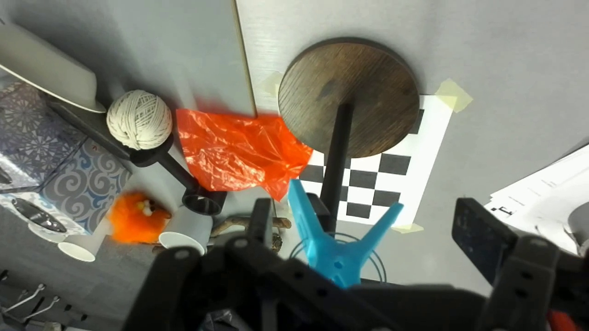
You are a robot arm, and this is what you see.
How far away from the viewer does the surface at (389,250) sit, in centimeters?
about 64.6 centimeters
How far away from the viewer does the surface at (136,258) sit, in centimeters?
about 263.3 centimeters
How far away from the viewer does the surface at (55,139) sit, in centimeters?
about 48.5 centimeters
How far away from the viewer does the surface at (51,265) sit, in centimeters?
about 317.4 centimeters
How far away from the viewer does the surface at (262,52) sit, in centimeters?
about 39.3 centimeters
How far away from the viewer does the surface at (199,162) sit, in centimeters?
about 50.4 centimeters
